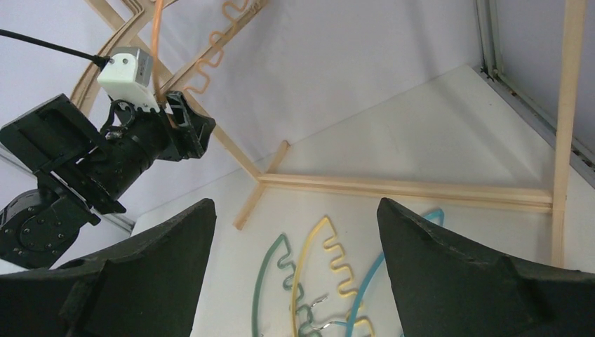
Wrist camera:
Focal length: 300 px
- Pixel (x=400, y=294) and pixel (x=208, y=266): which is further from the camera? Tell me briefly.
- Pixel (x=208, y=266) is the farther one.
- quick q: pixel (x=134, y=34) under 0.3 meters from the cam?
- Nope
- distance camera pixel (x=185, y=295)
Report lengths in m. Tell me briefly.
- Close to 0.109 meters.
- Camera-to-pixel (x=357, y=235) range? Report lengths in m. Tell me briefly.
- 0.559 meters.
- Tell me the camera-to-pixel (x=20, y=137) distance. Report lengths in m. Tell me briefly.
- Roughly 0.275 meters.
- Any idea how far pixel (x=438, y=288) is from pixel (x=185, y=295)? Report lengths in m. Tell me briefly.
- My estimate is 0.085 meters.
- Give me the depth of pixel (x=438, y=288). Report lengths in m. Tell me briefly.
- That's 0.086 meters.
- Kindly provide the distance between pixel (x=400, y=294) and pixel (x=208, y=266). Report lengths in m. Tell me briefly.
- That's roughly 0.671 meters.
